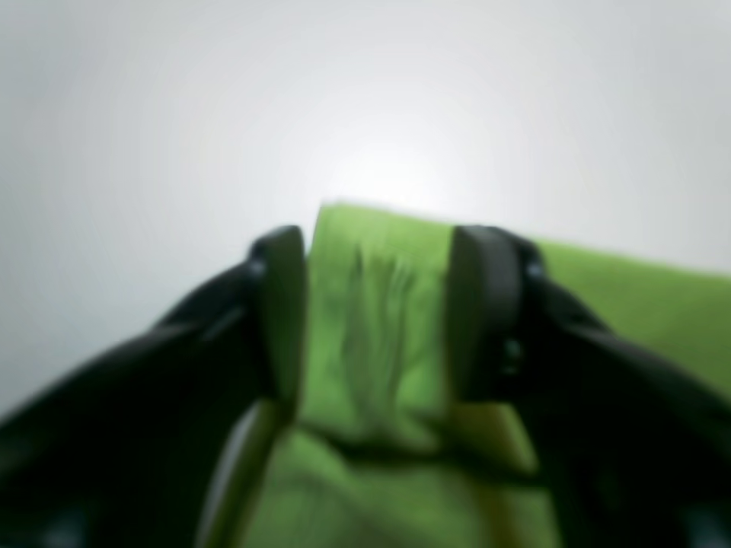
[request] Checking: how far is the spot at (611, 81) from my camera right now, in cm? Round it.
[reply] 17 centimetres
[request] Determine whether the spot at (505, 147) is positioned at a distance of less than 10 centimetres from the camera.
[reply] no
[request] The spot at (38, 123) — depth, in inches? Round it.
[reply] 7 inches
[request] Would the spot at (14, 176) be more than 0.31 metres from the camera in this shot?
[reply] no
